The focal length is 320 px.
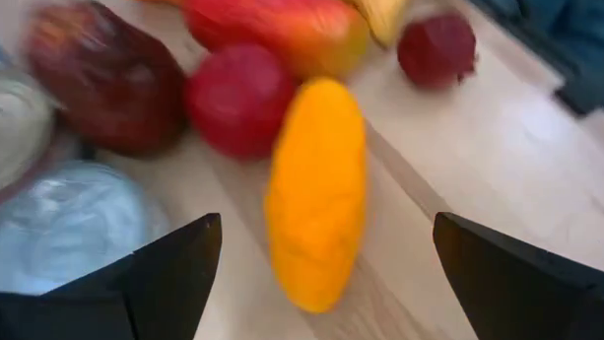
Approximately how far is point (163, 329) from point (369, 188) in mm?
147

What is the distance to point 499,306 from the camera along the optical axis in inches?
3.05

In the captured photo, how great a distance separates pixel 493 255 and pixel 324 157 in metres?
0.086

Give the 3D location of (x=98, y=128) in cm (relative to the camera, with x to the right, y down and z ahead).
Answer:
(-10.8, -2.2, 16.9)

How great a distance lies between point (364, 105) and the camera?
0.218 metres

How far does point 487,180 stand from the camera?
0.194 metres

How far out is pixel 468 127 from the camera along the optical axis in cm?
20.8

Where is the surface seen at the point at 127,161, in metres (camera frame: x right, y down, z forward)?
(-0.116, -0.006, 0.213)

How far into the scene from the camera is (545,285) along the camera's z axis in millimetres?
64

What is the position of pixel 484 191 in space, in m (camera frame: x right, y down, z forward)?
(0.111, 0.013, 0.191)

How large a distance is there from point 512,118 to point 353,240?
0.147 metres

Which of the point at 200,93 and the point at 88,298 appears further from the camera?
the point at 200,93

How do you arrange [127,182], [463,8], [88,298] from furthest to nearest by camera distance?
[463,8] > [127,182] > [88,298]

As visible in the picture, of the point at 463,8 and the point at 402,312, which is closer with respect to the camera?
the point at 402,312

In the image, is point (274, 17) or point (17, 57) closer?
point (274, 17)

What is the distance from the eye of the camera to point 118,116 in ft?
0.536

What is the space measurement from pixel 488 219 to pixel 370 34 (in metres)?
0.146

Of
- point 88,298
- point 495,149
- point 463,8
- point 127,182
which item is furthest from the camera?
point 463,8

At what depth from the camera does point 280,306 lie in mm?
174

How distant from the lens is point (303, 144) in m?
0.157

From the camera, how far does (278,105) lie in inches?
6.61

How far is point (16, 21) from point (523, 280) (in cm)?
38.0

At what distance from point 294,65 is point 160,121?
3.35 inches
